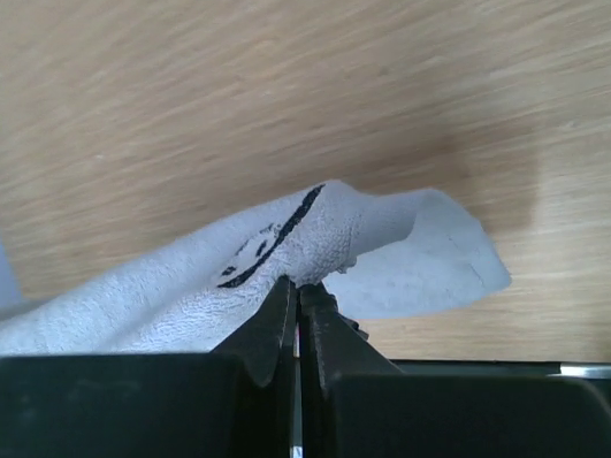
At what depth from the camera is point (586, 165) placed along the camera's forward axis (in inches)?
11.62

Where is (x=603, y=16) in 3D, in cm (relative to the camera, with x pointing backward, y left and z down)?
(-26.9, -18.1, -12.9)

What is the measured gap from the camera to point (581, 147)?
0.29m

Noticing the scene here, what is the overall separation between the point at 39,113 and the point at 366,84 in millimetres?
469

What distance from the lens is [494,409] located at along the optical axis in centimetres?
3.2

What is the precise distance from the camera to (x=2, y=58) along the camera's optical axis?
1.984 feet

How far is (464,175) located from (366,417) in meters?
0.33

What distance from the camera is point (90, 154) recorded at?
56.3 centimetres

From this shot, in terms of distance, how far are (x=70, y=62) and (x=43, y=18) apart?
65 mm

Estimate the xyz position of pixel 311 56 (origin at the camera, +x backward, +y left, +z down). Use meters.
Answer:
(-0.375, -0.005, -0.144)

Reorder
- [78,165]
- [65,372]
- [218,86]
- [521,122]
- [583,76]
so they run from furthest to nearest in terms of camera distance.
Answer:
[78,165] > [218,86] > [521,122] > [583,76] > [65,372]

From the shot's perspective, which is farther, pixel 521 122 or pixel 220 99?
pixel 220 99

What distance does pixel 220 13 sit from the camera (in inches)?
16.07

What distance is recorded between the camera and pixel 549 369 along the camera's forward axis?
0.34m

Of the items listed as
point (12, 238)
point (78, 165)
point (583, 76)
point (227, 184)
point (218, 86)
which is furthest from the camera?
point (12, 238)

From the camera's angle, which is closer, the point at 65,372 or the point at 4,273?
the point at 65,372

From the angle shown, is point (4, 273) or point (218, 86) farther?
point (4, 273)

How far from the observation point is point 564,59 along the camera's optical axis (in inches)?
11.23

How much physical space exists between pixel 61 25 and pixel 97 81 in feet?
0.27

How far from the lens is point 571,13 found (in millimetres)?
277

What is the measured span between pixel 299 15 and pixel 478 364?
0.33m

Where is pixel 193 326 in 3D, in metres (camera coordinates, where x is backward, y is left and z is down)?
(-0.185, 0.046, 0.040)

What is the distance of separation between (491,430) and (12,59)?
2.408 ft
